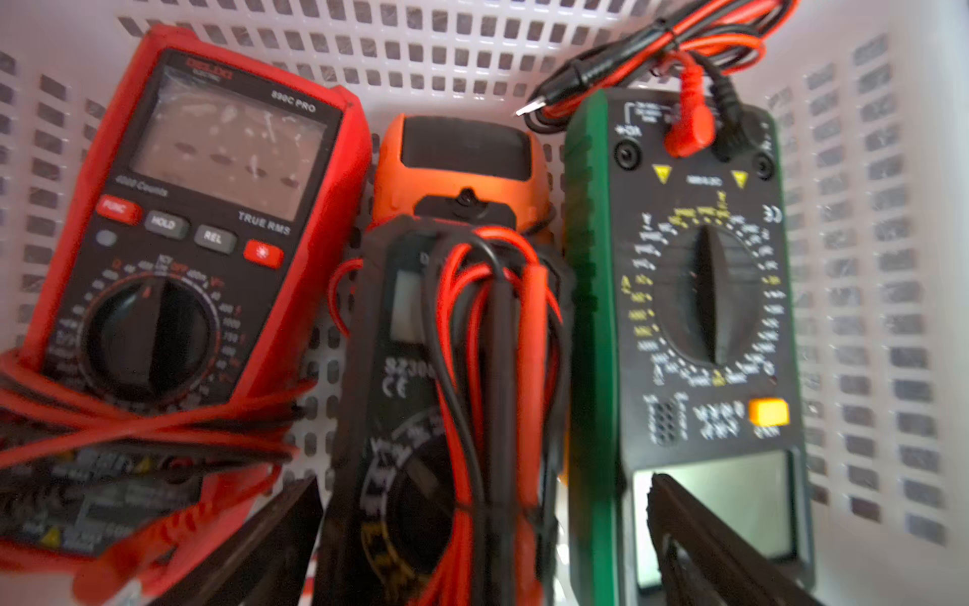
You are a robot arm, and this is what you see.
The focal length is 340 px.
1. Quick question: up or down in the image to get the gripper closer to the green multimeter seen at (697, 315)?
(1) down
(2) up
2
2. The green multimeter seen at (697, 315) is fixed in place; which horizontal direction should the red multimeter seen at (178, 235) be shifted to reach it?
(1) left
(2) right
2
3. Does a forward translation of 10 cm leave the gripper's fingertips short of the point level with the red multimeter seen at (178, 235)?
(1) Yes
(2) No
2
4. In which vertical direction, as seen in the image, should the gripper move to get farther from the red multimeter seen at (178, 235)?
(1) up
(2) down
2
